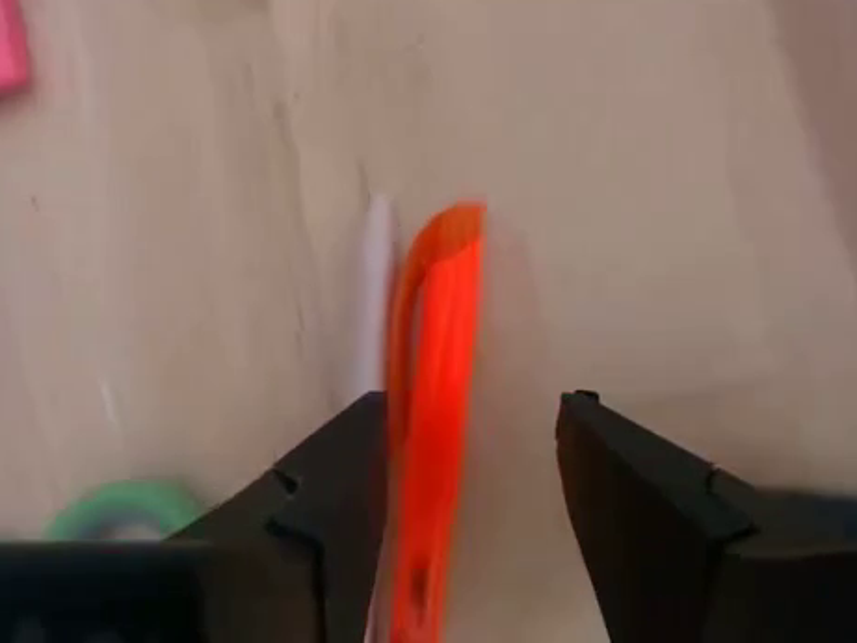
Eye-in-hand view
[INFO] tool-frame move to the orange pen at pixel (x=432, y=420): Left 0.009 m / down 0.007 m / forward 0.010 m
